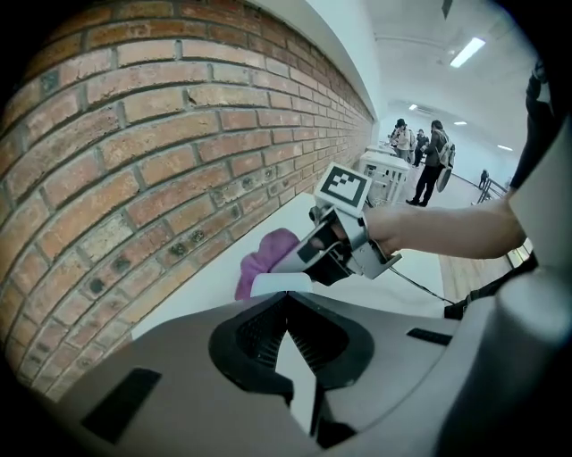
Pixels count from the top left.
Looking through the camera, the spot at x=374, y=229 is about 6.3 inches away.
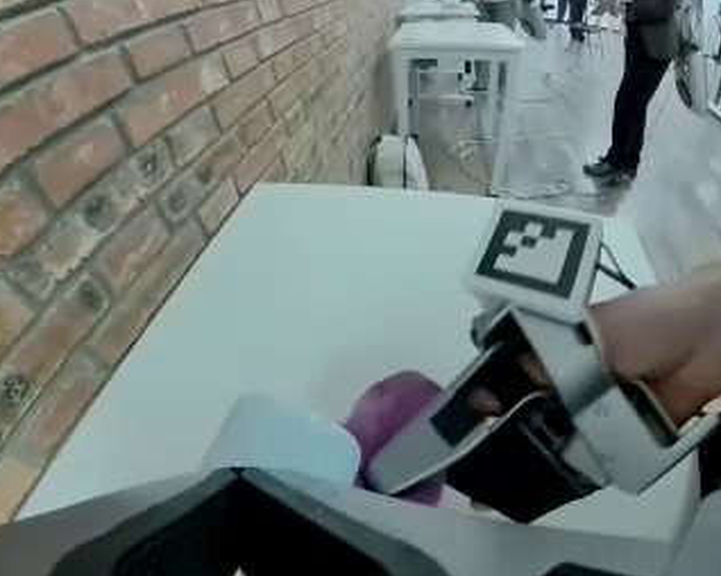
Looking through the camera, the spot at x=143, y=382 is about 12.3 inches away.
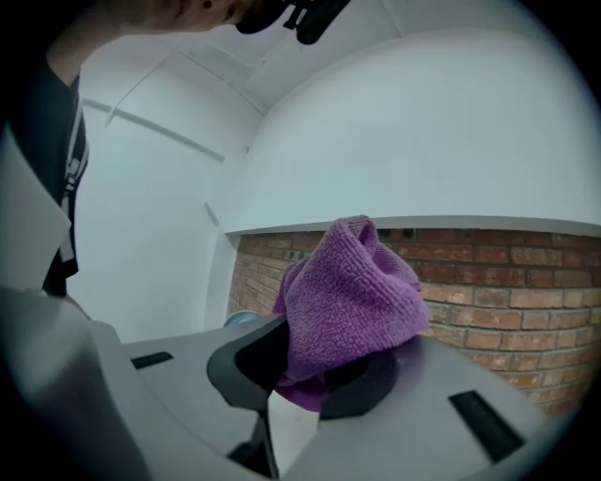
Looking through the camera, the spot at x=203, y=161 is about 40.5 inches away.
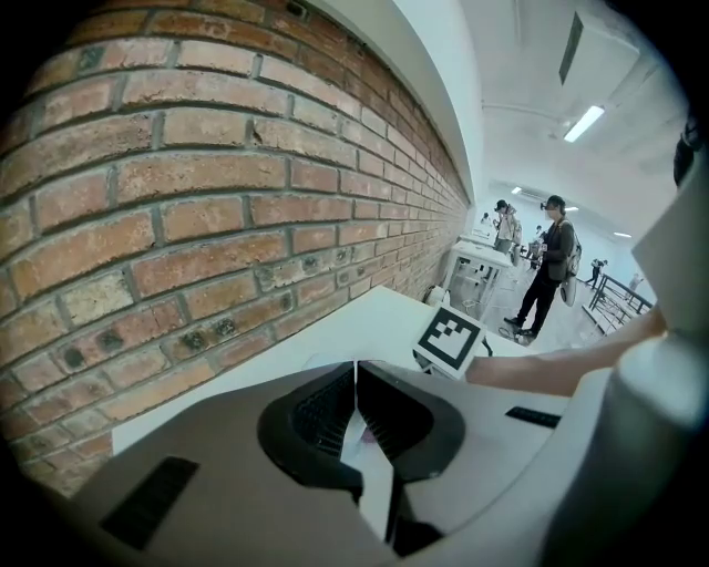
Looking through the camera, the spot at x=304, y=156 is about 9.6 inches away.
